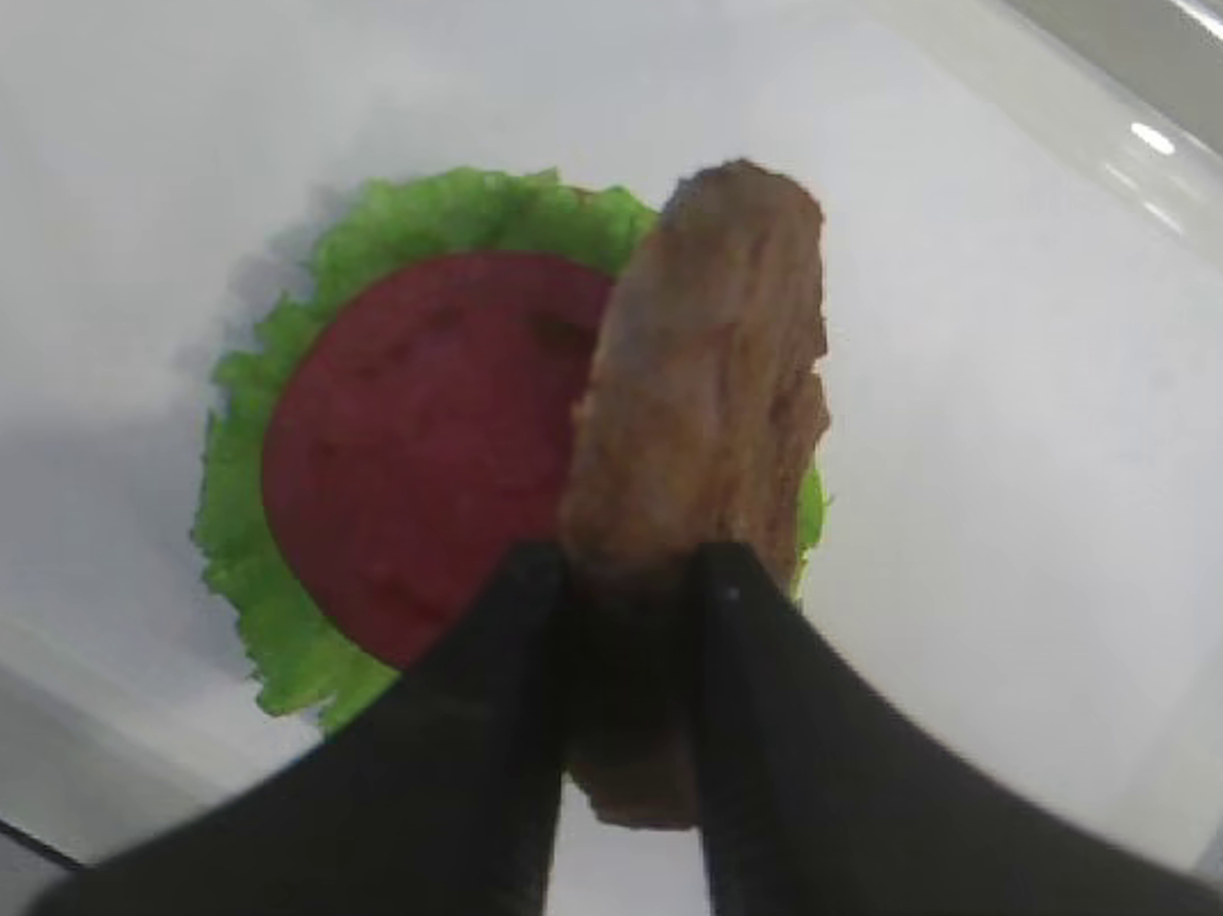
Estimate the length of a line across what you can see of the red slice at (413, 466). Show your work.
Physical span ≈ 7.8 cm
Edges: (371, 653), (462, 255)
Apparent span = √((462 − 371)² + (653 − 255)²) = 408 px
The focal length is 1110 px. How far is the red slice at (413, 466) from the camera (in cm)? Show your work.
Depth = focal length × physical span / apparent span = 1110 × 7.8 / 408 = 21.2 cm
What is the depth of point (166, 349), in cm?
22.7
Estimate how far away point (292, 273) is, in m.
0.229
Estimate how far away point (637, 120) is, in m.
0.235
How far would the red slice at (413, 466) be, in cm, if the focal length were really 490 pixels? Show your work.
Depth = focal length × physical span / apparent span = 490 × 7.8 / 408 = 9.4 cm
